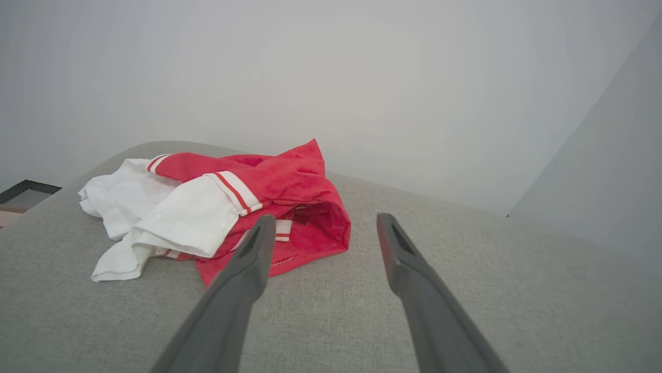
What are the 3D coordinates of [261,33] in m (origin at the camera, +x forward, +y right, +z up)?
(0.496, -0.136, 0.324)

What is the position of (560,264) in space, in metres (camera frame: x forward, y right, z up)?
(0.382, 0.359, -0.105)

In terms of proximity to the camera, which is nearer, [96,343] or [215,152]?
[96,343]

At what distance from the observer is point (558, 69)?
0.531 metres

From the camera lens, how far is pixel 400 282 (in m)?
0.081

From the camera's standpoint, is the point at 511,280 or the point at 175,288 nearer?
the point at 175,288

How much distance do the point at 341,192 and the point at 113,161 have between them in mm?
334

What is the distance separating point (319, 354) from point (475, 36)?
2.027 feet

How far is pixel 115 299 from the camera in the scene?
0.191m

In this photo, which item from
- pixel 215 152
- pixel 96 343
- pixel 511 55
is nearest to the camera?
pixel 96 343

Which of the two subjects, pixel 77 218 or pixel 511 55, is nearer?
pixel 77 218

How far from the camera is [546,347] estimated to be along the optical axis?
0.248 metres

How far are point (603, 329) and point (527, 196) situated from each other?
56.0cm

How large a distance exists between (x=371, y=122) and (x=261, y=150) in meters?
0.273

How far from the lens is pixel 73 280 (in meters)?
0.197

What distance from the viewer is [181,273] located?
0.727 feet

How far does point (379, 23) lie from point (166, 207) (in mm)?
500

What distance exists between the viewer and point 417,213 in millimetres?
399

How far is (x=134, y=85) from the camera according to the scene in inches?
21.65

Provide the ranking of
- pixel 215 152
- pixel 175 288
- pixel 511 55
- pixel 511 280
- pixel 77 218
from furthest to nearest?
pixel 511 55, pixel 215 152, pixel 511 280, pixel 77 218, pixel 175 288

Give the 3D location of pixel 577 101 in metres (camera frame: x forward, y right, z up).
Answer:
(0.569, 0.581, 0.225)

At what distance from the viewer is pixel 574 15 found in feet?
1.553

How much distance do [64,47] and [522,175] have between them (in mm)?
1129
